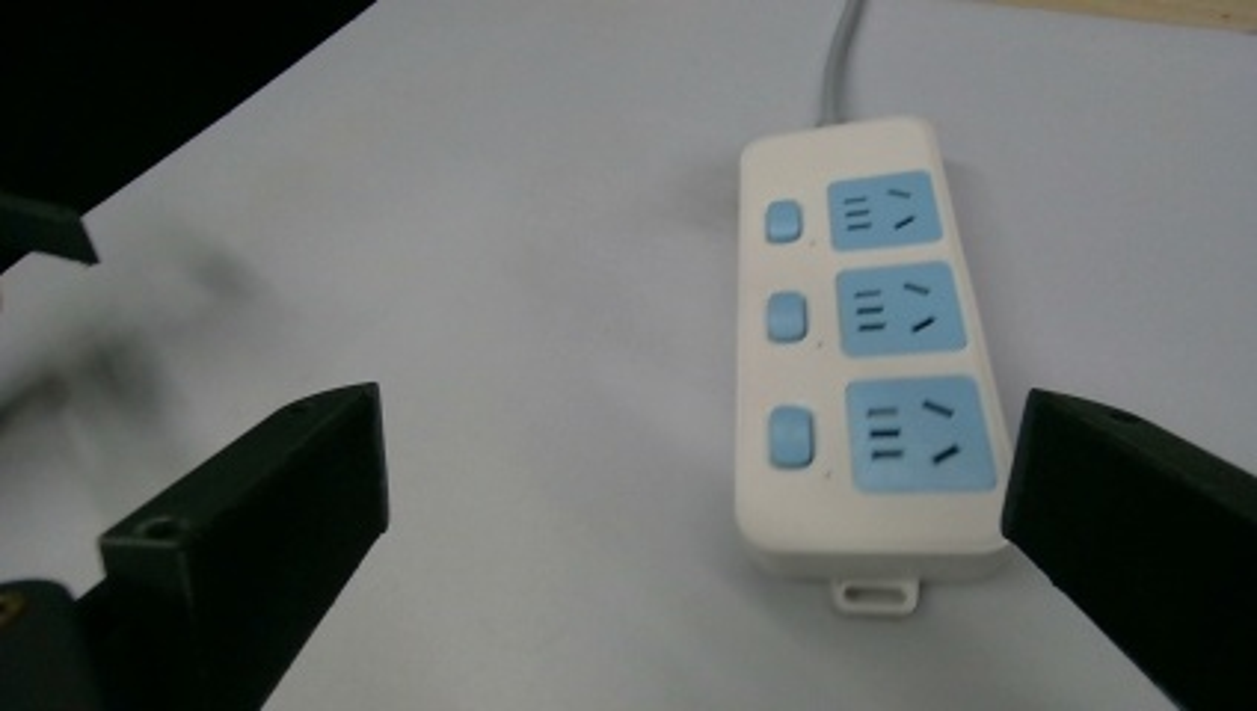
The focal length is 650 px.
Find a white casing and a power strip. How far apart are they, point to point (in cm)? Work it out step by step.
White casing: pixel (870, 540), depth ~ 16.2 cm
Power strip: pixel (876, 457), depth ~ 17.2 cm
Difference in the image plane ~ 2.0 cm
Depth difference = 17.2 - 16.2 = 1.0 cm
Distance = sqrt(difference in the image plane**2 + depth difference**2) = sqrt(2.0**2 + 1.0**2) = 2.2 cm
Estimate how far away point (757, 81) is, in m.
0.321
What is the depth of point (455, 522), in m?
0.232
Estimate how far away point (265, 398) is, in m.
0.298
